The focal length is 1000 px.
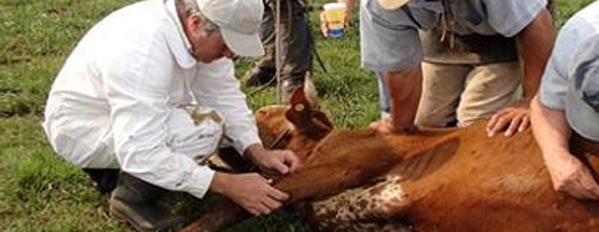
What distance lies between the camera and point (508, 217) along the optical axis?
11.7 ft

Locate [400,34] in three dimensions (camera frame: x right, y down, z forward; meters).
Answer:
(0.43, -0.34, 4.22)

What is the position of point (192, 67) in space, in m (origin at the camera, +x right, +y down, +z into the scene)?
(-0.45, -0.20, 4.22)

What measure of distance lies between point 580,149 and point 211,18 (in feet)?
4.87

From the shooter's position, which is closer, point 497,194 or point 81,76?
point 497,194

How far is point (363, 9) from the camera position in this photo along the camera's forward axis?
432 cm

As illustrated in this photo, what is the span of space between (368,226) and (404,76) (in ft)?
2.33

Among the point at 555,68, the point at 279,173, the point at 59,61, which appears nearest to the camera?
the point at 555,68

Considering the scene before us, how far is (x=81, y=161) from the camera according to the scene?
14.3 feet

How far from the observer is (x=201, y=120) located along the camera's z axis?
4326mm

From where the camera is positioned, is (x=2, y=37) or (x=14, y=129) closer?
(x=14, y=129)

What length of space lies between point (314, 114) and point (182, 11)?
0.92 meters

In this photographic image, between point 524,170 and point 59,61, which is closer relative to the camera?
point 524,170

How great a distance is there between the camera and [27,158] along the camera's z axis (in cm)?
514

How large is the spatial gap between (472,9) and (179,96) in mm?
1307

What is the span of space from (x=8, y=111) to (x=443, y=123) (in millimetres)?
2627

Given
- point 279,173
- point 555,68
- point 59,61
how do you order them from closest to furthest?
1. point 555,68
2. point 279,173
3. point 59,61

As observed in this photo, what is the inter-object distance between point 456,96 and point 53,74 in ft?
9.50

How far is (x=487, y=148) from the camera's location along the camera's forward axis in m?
3.86

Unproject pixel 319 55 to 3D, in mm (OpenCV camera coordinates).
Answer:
(138, -419, 6954)

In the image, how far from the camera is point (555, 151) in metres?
3.46

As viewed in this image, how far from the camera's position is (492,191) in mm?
3641

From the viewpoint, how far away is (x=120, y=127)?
388 centimetres
